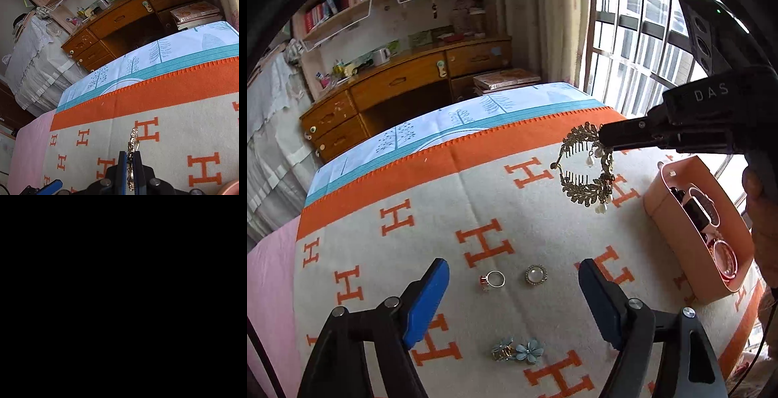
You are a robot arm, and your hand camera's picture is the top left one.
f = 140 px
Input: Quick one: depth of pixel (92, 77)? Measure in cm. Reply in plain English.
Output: Seen from the camera, pixel (92, 77) lies at a depth of 47.0 cm.
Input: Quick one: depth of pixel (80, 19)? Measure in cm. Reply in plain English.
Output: Seen from the camera, pixel (80, 19) lies at a depth of 125.3 cm.
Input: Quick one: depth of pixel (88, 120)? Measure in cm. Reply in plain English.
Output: Seen from the camera, pixel (88, 120) lies at a depth of 34.1 cm.
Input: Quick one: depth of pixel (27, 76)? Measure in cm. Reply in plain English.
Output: Seen from the camera, pixel (27, 76) lies at a depth of 142.5 cm.
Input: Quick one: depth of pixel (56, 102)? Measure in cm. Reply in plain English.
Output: Seen from the camera, pixel (56, 102) lies at a depth of 160.6 cm.
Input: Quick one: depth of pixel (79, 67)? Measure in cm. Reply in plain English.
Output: Seen from the camera, pixel (79, 67) lies at a depth of 137.5 cm.
